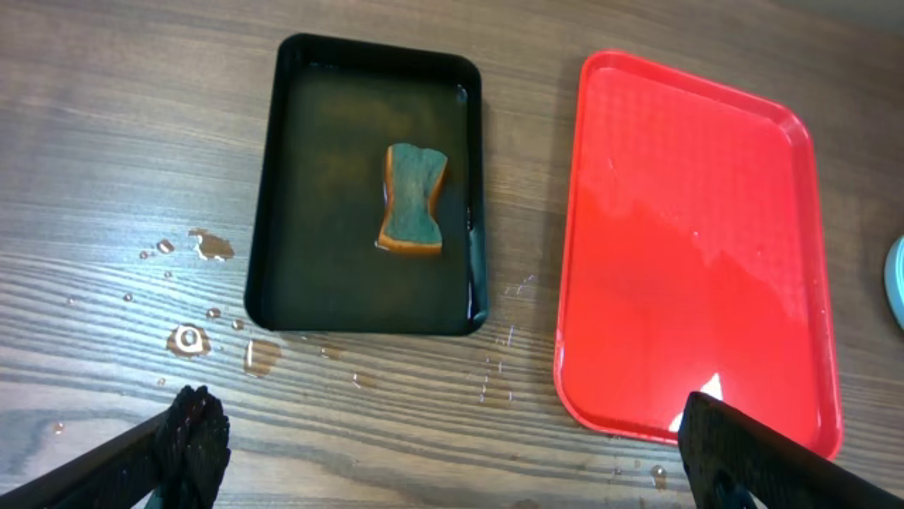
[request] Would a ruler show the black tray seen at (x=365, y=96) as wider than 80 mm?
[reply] yes
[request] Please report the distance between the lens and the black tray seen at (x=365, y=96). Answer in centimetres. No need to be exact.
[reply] 44
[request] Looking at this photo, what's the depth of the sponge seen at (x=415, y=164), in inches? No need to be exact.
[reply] 16
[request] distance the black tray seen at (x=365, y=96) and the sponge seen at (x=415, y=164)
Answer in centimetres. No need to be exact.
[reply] 10
